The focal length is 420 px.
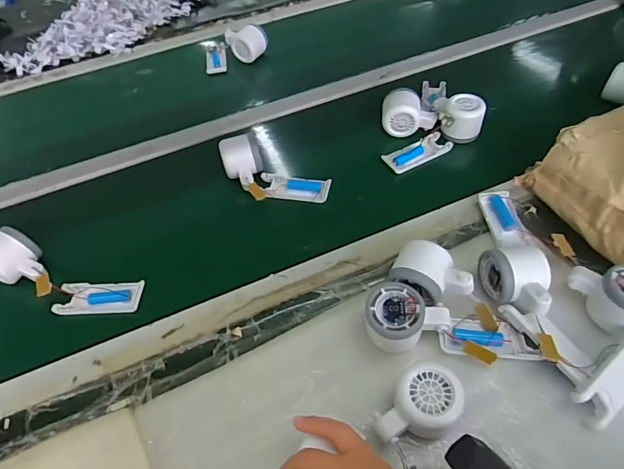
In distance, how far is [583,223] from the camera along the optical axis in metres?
0.491

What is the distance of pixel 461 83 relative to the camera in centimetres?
73.1

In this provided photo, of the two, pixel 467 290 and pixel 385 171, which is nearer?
pixel 467 290

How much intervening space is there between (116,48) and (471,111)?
73.3 cm

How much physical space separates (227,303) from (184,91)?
48.3 cm

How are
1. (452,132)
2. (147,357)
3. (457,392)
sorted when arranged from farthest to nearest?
(452,132), (147,357), (457,392)

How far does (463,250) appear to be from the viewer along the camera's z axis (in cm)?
51.8

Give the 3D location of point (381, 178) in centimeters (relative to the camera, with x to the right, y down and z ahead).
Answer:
(10.3, -8.3, 62.7)

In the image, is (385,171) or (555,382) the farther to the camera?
(385,171)

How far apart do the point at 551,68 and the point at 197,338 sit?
28.83 inches

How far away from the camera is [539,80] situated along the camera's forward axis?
0.724m

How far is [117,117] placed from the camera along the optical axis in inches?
30.09

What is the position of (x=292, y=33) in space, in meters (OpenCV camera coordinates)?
(-0.043, -0.440, 0.918)

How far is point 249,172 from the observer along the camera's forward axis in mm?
602

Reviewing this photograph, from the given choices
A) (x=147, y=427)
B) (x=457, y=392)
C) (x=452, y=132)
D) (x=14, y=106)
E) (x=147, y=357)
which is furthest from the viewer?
(x=14, y=106)

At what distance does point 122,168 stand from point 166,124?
0.431ft

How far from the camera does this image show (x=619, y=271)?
424 millimetres

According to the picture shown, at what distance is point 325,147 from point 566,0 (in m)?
0.910

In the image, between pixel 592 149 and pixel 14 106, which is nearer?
pixel 592 149

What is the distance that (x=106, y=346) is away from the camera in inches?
18.70

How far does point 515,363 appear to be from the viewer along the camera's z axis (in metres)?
0.413

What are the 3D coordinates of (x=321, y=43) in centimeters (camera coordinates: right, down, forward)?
(2.0, -41.1, 90.5)

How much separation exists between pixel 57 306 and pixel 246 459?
0.293 meters
